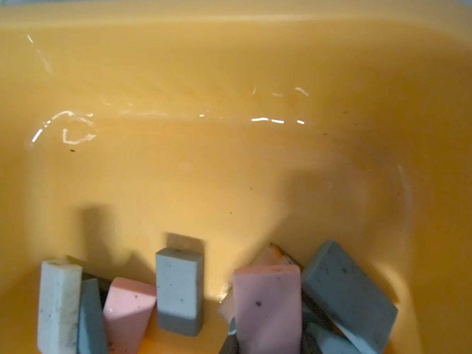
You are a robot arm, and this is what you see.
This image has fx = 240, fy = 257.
EE vertical move in image to aim at the pink eraser at column 269, row 300 - up
the pink eraser at column 269, row 300 distance from lens - 3.3 inches
